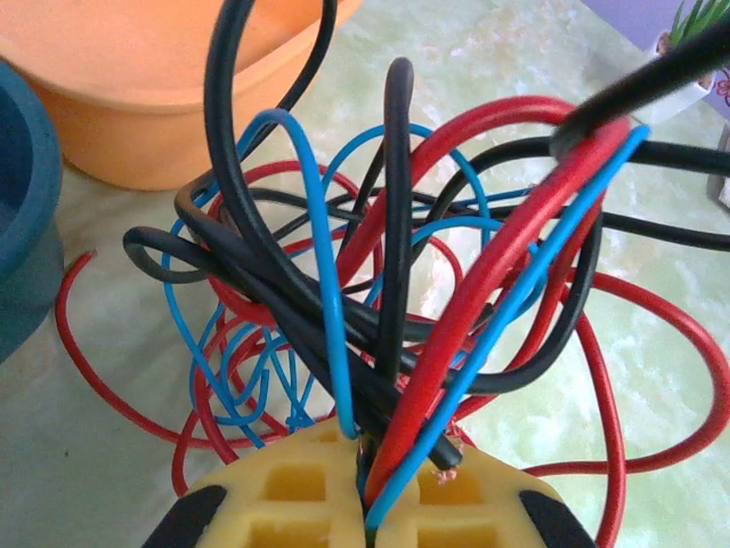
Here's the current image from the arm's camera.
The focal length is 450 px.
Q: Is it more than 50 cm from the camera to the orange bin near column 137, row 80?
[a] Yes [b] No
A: b
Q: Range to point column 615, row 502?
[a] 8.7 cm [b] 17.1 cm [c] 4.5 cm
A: a
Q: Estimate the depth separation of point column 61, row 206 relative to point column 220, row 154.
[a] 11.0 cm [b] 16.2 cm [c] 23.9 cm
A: a
